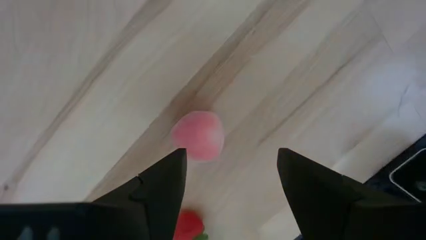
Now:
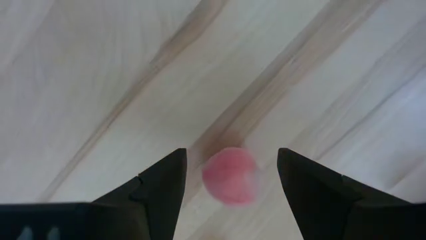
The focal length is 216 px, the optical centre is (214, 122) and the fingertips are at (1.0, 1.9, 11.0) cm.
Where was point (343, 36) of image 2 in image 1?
[295, 12]
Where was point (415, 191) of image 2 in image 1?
[365, 157]
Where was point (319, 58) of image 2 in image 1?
[276, 31]
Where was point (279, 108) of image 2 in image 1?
[243, 75]
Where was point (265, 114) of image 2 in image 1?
[230, 80]
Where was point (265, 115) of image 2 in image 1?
[230, 81]
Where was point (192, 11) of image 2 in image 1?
out of view
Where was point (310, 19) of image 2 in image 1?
out of view
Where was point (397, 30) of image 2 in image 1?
[341, 10]
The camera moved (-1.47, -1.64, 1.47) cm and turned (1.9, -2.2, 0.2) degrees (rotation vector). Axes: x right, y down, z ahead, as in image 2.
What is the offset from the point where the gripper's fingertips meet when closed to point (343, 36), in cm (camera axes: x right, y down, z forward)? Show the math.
Same point in image 1: (295, 12)
Lens distortion: small
Without the rotation = (295, 12) rotated by (-1.9, 2.2, -0.2) degrees = (303, 19)
Shift in x = 303 - 343 = -40 px
Pixels from centre = 303 - 214 = 89 px
Depth = (focal length * move right - pixels from centre * move ahead) / shift = (216 * (-1.47) - 89 * 1.47) / (-40) = (-317.52 - 130.83) / (-40) = -448.35 / (-40) = 11.2 cm
Right of the camera = (x - centre x) * depth / focal length = (343 - 214) * 11.2 / 216 = 6.7 cm
Down from the camera = (y - centre y) * depth / focal length = (36 - 122) * 11.2 / 216 = -4.5 cm
From the fingertips = (right, down, depth) - fingertips = (6.7, -4.5, 11.2) - (1.0, 1.9, 11.0) = (5.7, -6.4, 0.2) cm
Would the fingertips close on that exact spot? no
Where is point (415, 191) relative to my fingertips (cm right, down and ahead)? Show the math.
Same point in image 1: (365, 157)
Lens distortion: small
Without the rotation = (365, 157) rotated by (-1.9, 2.2, -0.2) degrees = (379, 165)
Shift in x = 379 - 415 = -36 px
Pixels from centre = 379 - 214 = 165 px
Depth = (focal length * move right - pixels from centre * move ahead) / shift = (216 * (-1.47) - 165 * 1.47) / (-36) = (-317.52 - 242.55) / (-36) = -560.07 / (-36) = 15.6 cm
Right of the camera = (x - centre x) * depth / focal length = (415 - 214) * 15.6 / 216 = 14.5 cm
Down from the camera = (y - centre y) * depth / focal length = (191 - 122) * 15.6 / 216 = 5.0 cm
From the fingertips = (right, down, depth) - fingertips = (14.5, 5.0, 15.6) - (1.0, 1.9, 11.0) = (13.5, 3.1, 4.6) cm
Would the fingertips close on that exact spot? no
